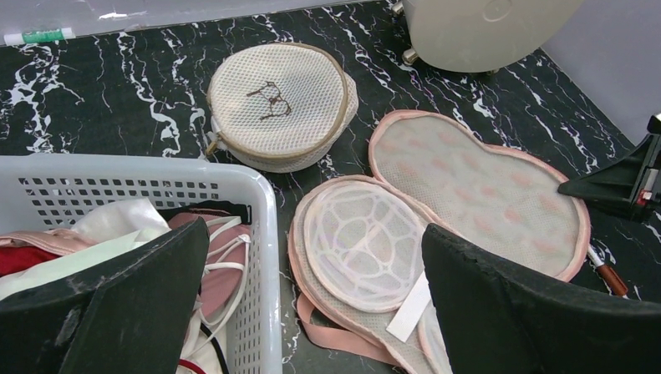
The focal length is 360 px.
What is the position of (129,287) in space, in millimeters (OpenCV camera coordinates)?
(-50, 25, 87)

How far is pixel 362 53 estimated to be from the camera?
59.7 centimetres

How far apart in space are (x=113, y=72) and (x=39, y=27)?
12.6cm

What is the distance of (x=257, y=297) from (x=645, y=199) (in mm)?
456

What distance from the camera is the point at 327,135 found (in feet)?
1.270

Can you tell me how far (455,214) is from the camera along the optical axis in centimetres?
47.4

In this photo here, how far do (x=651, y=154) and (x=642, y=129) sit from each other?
10.62 inches

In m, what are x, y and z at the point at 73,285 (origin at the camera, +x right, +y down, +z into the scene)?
(-0.058, 0.022, 0.079)

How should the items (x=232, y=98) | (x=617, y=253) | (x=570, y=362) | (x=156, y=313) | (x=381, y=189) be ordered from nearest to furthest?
(x=570, y=362), (x=156, y=313), (x=232, y=98), (x=381, y=189), (x=617, y=253)

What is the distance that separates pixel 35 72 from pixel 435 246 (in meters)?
0.548

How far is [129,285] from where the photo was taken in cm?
8.7

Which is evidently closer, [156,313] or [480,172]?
[156,313]

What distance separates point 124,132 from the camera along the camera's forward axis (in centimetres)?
43.0

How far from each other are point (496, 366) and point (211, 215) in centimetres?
29.5

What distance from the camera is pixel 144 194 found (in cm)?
32.0

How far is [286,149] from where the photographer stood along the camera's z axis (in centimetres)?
38.4

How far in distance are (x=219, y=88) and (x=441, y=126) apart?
1.063 ft

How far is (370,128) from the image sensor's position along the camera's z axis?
518 millimetres

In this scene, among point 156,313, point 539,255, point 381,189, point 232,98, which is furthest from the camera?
point 539,255

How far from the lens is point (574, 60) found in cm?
72.0

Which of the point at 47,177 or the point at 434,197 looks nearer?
the point at 47,177

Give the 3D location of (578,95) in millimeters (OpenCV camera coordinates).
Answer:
(449, -166, 662)

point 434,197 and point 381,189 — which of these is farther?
point 434,197
